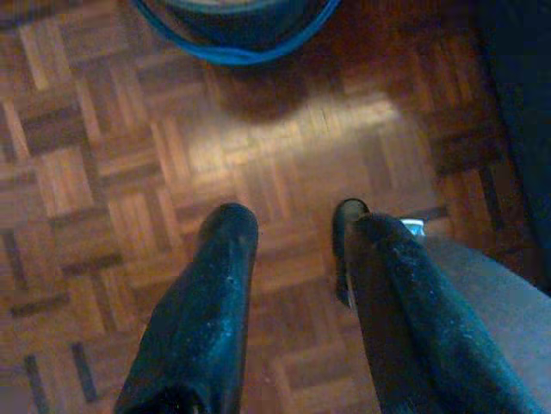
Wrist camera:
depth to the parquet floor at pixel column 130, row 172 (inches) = 26.2
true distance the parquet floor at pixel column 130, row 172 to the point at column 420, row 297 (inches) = 26.7
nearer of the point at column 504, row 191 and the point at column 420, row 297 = point at column 420, row 297
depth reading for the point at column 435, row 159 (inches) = 25.0
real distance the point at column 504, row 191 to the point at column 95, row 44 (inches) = 31.7
